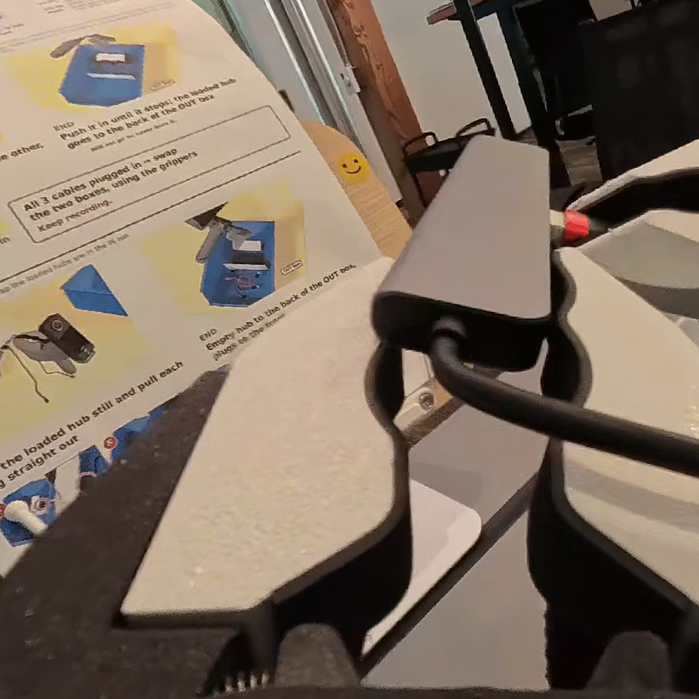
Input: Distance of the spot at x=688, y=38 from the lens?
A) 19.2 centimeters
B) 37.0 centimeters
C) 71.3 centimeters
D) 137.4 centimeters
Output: D
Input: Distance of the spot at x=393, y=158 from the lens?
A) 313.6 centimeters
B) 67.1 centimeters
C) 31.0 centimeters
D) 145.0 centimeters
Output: A
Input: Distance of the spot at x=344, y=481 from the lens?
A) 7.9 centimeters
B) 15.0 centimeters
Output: A
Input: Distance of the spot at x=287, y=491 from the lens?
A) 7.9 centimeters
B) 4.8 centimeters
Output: A
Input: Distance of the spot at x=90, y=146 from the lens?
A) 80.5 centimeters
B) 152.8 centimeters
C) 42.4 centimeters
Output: C
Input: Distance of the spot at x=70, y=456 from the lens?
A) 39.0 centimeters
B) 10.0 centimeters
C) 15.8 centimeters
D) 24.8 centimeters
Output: A
